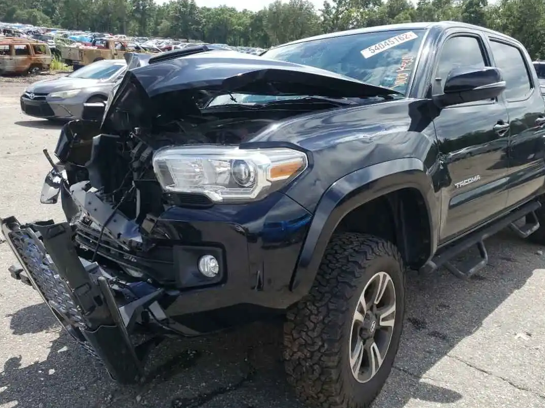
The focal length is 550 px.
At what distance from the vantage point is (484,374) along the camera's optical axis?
119 inches

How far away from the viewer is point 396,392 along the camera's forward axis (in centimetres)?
285

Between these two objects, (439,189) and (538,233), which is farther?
(538,233)

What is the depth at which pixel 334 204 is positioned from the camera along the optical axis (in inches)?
90.1

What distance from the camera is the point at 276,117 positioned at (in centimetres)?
260

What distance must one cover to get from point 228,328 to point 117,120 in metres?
1.19

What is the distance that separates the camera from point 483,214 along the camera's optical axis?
375 cm

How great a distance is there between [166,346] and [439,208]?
1798 mm

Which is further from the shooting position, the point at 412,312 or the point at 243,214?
the point at 412,312

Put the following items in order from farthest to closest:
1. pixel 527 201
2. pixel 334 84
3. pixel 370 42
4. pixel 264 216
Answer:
pixel 527 201 > pixel 370 42 > pixel 334 84 > pixel 264 216

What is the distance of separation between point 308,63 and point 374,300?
5.90ft

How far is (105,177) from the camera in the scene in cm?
291

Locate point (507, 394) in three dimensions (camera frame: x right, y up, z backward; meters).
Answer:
(1.25, -1.02, -2.83)

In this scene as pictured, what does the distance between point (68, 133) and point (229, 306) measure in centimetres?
175

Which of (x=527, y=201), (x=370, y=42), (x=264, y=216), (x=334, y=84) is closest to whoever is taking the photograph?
(x=264, y=216)

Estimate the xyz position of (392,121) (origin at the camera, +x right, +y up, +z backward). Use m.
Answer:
(0.62, 0.43, -2.80)

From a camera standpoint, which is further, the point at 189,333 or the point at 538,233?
the point at 538,233

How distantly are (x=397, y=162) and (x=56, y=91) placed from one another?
1188 centimetres

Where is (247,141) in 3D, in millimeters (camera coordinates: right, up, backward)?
(-102, 258, -2279)

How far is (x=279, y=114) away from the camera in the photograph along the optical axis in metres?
2.67

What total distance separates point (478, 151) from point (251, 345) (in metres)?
1.87

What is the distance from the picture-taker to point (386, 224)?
3.00m

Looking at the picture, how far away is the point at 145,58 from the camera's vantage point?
2.69 meters
